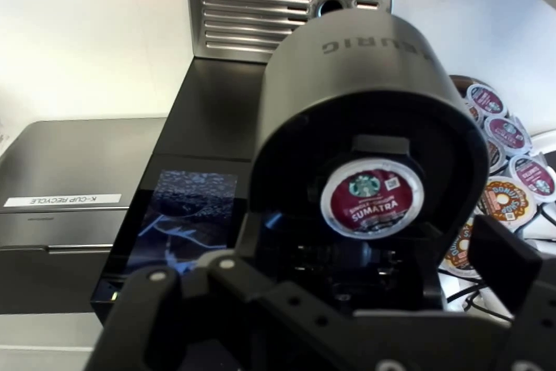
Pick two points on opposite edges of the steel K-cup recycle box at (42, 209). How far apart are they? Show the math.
Actual size ≈ 24.3 cm
Edge pixels: (3, 313), (77, 120)
Size in the image = sqrt((77 - 3)^2 + (313 - 120)^2) = 207 px
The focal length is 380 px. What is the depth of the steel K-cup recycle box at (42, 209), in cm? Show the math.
Depth = focal length * actual size / size in the image = 380 * 24.3 / 207 = 44.6 cm
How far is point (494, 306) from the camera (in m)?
0.432
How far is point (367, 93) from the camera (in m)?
0.156
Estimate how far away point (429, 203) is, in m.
0.210
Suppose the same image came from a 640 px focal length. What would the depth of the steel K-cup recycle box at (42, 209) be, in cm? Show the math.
Depth = focal length * actual size / size in the image = 640 * 24.3 / 207 = 75.1 cm
